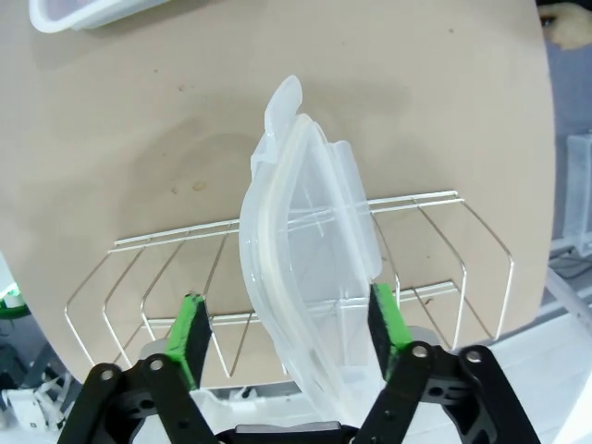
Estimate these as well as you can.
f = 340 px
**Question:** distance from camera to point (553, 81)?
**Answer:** Roughly 953 mm from the viewpoint.

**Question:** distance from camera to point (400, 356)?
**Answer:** Roughly 94 mm from the viewpoint.

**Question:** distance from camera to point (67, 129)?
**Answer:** Roughly 239 mm from the viewpoint.

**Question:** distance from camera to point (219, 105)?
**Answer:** Roughly 234 mm from the viewpoint.

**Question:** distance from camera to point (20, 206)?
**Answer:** Roughly 269 mm from the viewpoint.

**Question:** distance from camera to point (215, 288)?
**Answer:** Roughly 294 mm from the viewpoint.

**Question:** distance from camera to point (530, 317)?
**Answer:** Around 308 mm.

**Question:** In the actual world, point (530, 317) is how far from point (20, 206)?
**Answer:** ~571 mm

